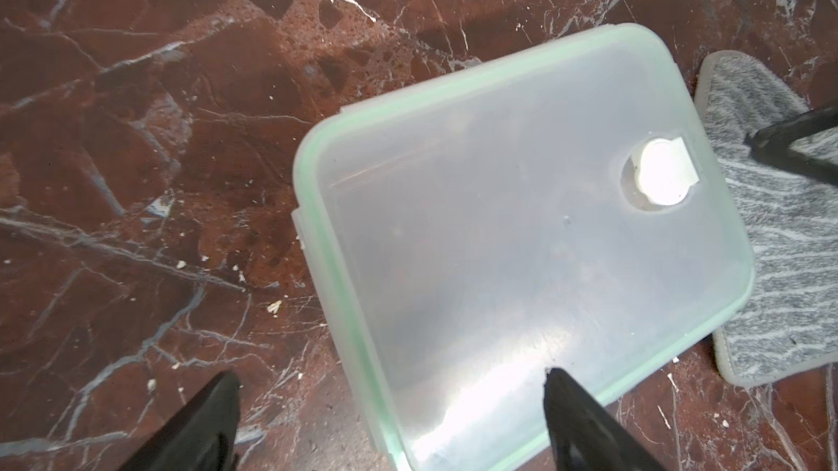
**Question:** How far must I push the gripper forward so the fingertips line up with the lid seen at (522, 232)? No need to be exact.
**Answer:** Roughly 6 cm.

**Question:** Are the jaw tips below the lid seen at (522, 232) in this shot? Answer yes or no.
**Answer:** Yes.

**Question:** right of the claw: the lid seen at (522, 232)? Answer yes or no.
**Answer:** Yes.

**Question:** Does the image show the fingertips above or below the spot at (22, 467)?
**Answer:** Above.

